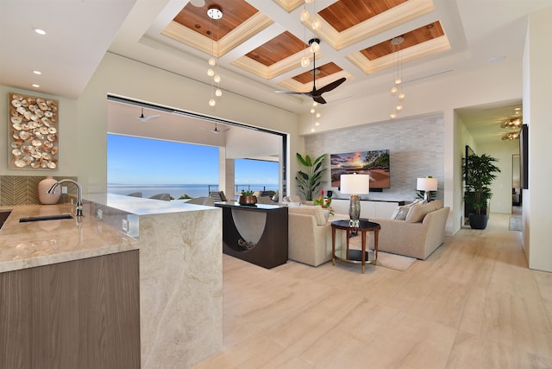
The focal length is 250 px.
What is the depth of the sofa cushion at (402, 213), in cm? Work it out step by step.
Opposite edges: (391, 218), (410, 205)
True size ≈ 38.0 cm
Size in pixels = sqrt((410 - 391)^2 + (218 - 205)^2) = 23 px
Depth = focal length * true size / size in pixels = 250 * 38.0 / 23 = 413.0 cm
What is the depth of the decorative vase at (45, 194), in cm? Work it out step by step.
Opposite edges: (49, 177), (49, 204)
True size ≈ 35.3 cm
Size in pixels = 204 - 177 = 27 px
Depth = focal length * true size / size in pixels = 250 * 35.3 / 27 = 326.9 cm
